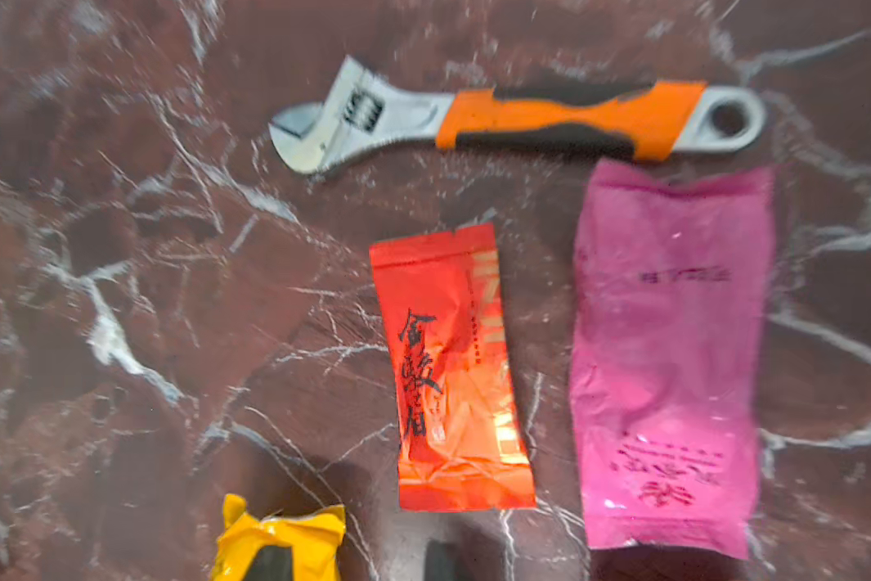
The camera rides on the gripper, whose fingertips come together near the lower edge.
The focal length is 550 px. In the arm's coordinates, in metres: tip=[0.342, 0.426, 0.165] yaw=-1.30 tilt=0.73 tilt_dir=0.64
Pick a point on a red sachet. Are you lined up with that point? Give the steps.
Red sachet: pixel (464, 466)
Where the gripper would land if it went straight down: (463, 464)
Offset right in the picture ~ 0.000 m
Offset up in the picture ~ 0.000 m
Picture right, in the arm's axes = (cos(yaw), sin(yaw)) = (cos(-1.30), sin(-1.30)) = (0.267, -0.964)
Picture up, in the arm's axes = (-sin(yaw), cos(yaw)) = (0.964, 0.267)
Move = offset right * picture right + offset up * picture up = 0.000 * (0.267, -0.964) + 0.000 * (0.964, 0.267) = (0.000, 0.000) m
New position = tip + move = (0.342, 0.426) + (0.000, 0.000) = (0.342, 0.426) m
Distance to move = sqrt(0.000**2 + 0.000**2) = 0.000 m
Lined up (within 0.02 m)? 0.000 < 0.02, so yes
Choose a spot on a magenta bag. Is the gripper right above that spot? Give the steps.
Magenta bag: pixel (671, 249)
Where the gripper would land if it went straight down: (463, 464)
Offset right in the picture ~ 0.075 m
Offset up in the picture ~ 0.071 m
Picture right, in the arm's axes = (cos(yaw), sin(yaw)) = (cos(-1.30), sin(-1.30)) = (0.267, -0.964)
Picture up, in the arm's axes = (-sin(yaw), cos(yaw)) = (0.964, 0.267)
Move = offset right * picture right + offset up * picture up = 0.075 * (0.267, -0.964) + 0.071 * (0.964, 0.267) = (0.088, -0.053) m
New position = tip + move = (0.342, 0.426) + (0.088, -0.053) = (0.430, 0.373) m
Distance to move = sqrt(0.088**2 + (-0.053)**2) = 0.103 m
Lined up (within 0.02 m)? 0.103 >= 0.02, so no
